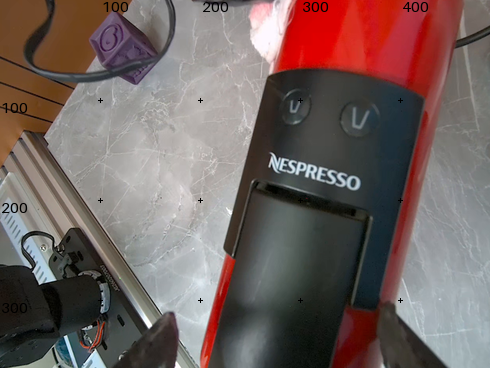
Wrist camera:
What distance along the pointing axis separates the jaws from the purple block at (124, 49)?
32.1 centimetres
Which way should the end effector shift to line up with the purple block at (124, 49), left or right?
left
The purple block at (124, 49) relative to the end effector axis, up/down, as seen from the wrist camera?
7.0 centimetres up
